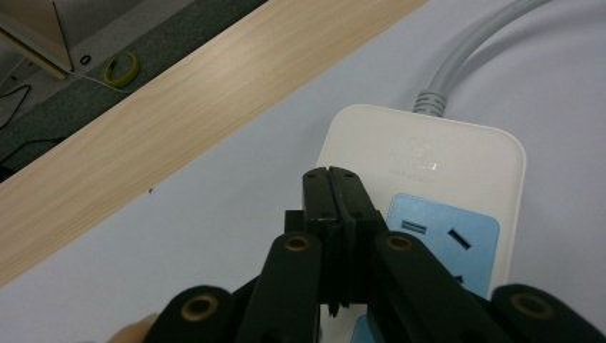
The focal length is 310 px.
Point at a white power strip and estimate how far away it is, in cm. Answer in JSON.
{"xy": [450, 162], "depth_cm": 11.0}
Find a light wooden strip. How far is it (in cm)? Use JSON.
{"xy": [297, 35], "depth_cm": 21.8}
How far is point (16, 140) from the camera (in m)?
1.237
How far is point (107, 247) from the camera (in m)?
0.167
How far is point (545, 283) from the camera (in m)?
0.117
